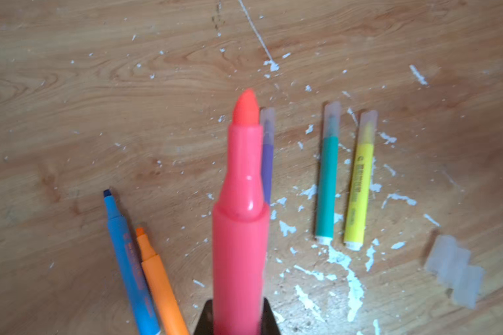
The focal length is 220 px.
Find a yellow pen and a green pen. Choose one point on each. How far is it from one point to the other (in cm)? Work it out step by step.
Yellow pen: at (363, 161), depth ~ 21.8 cm
Green pen: at (323, 234), depth ~ 20.0 cm
Offset in the image plane ~ 7.8 cm
Depth offset = 21.8 - 20.0 = 1.8 cm
Straight-line distance = sqrt(offset in the image plane**2 + depth offset**2) = sqrt(7.8**2 + 1.8**2) = 8.0 cm
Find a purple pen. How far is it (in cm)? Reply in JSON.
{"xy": [267, 115], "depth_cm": 22.1}
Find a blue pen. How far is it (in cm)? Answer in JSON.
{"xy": [140, 298], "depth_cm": 17.5}
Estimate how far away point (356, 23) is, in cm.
26.5
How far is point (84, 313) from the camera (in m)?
0.18
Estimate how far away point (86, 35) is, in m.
0.23
